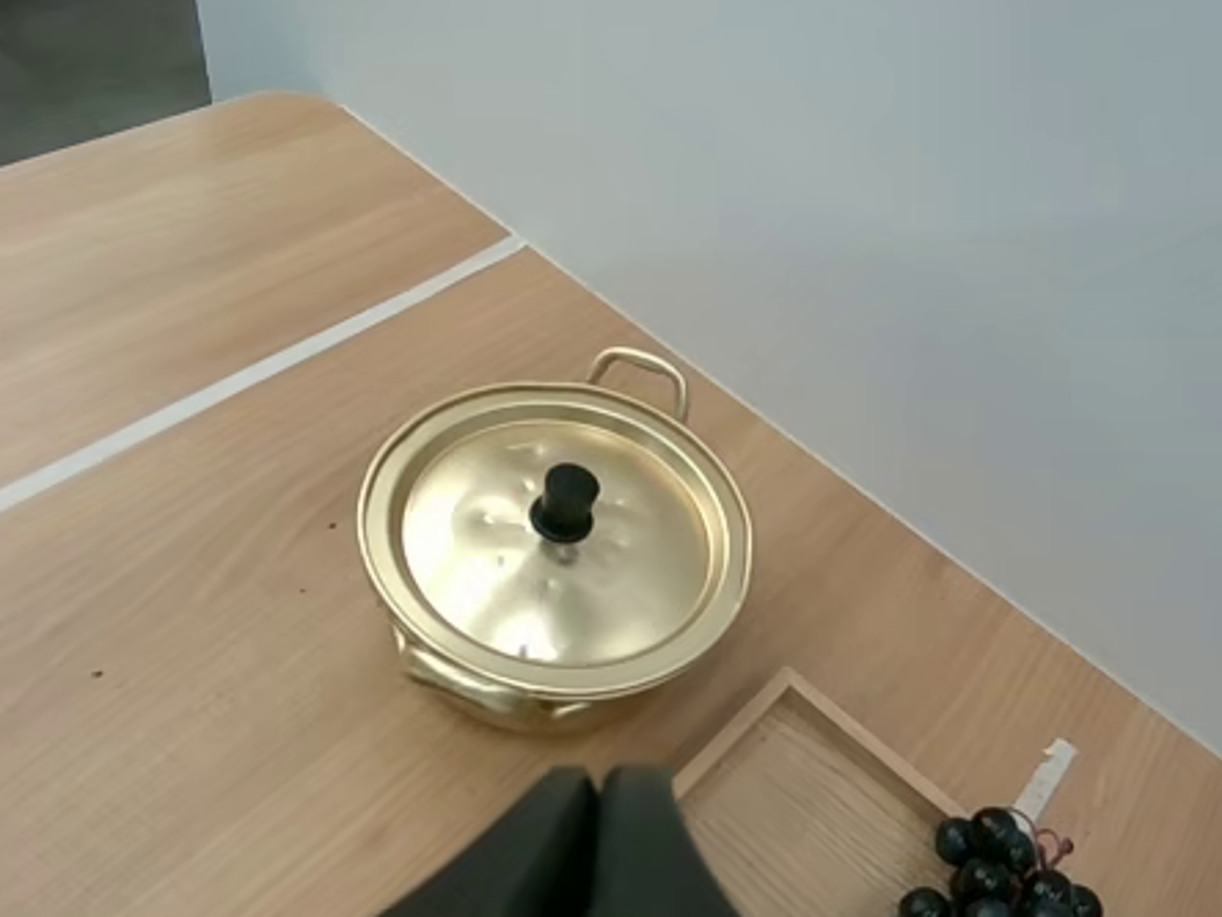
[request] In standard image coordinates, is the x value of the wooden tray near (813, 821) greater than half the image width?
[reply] yes
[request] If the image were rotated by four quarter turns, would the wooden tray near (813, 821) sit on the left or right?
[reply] right
